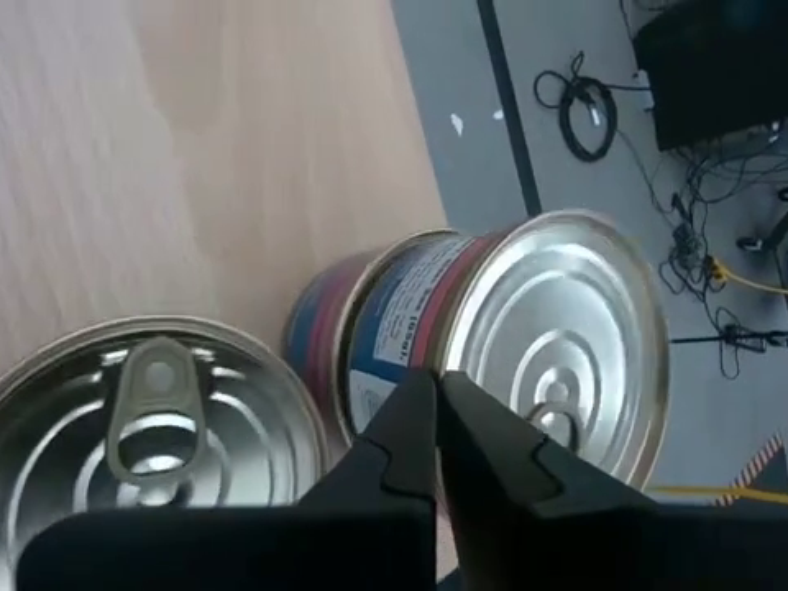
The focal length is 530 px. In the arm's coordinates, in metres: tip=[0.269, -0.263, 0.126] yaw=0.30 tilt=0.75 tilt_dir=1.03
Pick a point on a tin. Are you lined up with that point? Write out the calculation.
Tin: pixel (155, 416)
Spot straight below the gripper: (349, 381)
Error right in the image: about -0.046 m
Error up in the image: about -0.007 m
Image right, in the arm's axes = (cos(yaw), sin(yaw)) = (cos(0.30), sin(0.30)) = (0.955, 0.296)
Image up, in the arm's axes = (-sin(yaw), cos(yaw)) = (-0.296, 0.955)
Move = error right * image right + error up * image up = -0.046 * (0.955, 0.296) + (-0.007) * (-0.296, 0.955) = (-0.042, -0.020) m
Target = tip + move = (0.269, -0.263) + (-0.042, -0.020) = (0.227, -0.283) m
Distance to move = sqrt((-0.042)^2 + (-0.020)^2) = 0.047 m
Lined up (within 0.02 m)? 0.047 >= 0.02, so no
